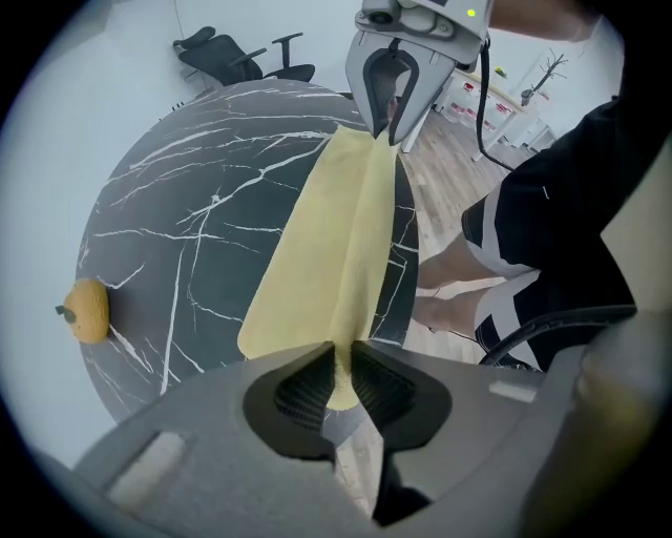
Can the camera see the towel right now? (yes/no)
Yes
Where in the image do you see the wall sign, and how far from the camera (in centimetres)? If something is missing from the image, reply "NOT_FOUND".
NOT_FOUND
